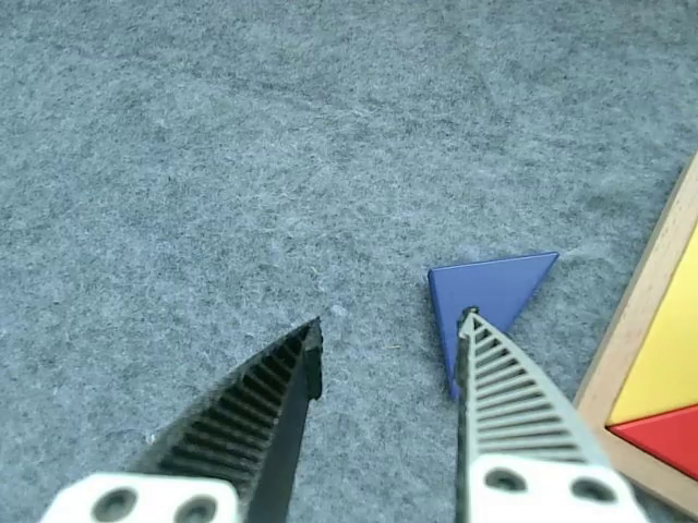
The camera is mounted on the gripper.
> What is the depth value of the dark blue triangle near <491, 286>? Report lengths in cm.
I'd estimate 17.3 cm.
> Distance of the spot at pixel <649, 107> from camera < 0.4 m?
Yes
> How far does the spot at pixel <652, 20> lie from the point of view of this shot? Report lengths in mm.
About 213 mm.
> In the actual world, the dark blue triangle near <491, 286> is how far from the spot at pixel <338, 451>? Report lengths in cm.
Around 7.8 cm.
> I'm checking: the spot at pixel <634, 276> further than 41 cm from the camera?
No
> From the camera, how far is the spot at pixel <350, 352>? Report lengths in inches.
Estimated at 7.0 in.
